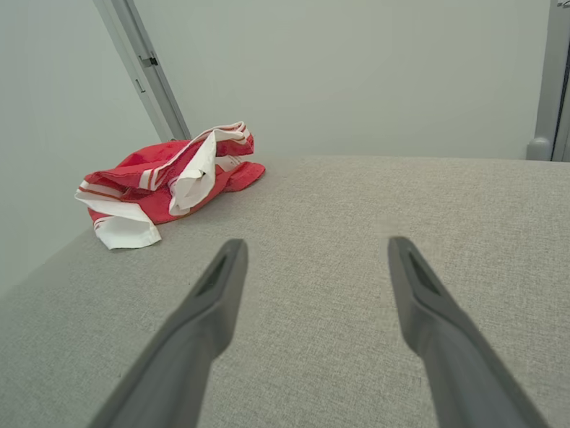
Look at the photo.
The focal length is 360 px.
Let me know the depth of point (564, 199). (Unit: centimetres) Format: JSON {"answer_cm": 31.4}
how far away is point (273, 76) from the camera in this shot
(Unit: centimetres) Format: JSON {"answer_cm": 89.2}
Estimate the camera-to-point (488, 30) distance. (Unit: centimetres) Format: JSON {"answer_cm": 60.9}
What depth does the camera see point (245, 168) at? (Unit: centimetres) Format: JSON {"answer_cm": 49.8}
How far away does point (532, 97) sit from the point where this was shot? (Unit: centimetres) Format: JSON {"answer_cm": 63.2}
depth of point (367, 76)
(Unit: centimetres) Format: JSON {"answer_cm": 77.1}
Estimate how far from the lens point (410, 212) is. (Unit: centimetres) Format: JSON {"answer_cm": 35.2}
